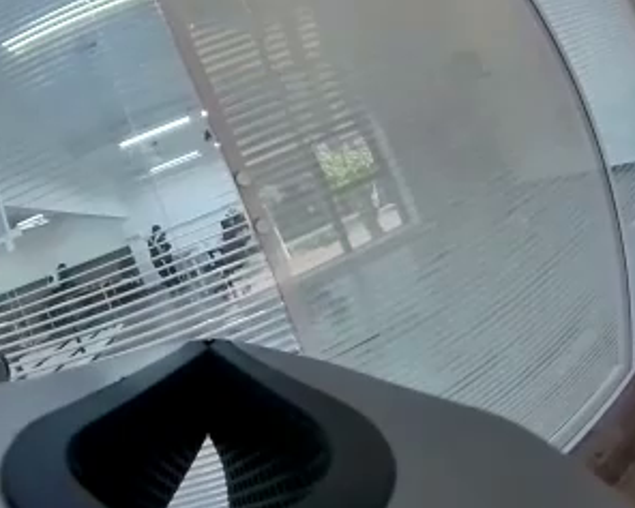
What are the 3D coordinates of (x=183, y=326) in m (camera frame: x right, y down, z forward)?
(-0.220, 0.131, 0.520)

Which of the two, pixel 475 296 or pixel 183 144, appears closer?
pixel 183 144

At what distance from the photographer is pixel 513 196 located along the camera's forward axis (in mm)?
683

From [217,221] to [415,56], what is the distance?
508 millimetres

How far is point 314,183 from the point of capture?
55.5cm

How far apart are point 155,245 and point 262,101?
313 millimetres

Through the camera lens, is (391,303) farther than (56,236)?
Yes

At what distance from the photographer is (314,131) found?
1.794ft

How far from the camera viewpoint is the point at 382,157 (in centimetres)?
58.7

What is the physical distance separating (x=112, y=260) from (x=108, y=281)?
0.128 feet

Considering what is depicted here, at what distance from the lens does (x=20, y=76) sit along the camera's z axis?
0.379 meters

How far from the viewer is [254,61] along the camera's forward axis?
50.4 centimetres

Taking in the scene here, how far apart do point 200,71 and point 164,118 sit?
4.25 inches

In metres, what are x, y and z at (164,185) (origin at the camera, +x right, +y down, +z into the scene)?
(-0.252, -0.111, 0.488)

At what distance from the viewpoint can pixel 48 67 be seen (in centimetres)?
39.6

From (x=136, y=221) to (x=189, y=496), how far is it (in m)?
0.521

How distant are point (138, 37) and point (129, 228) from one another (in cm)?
36.0

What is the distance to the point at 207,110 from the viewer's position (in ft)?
1.600

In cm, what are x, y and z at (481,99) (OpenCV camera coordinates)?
(36.5, -30.8, 64.4)

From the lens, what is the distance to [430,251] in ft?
2.066

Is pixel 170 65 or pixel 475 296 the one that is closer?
pixel 170 65
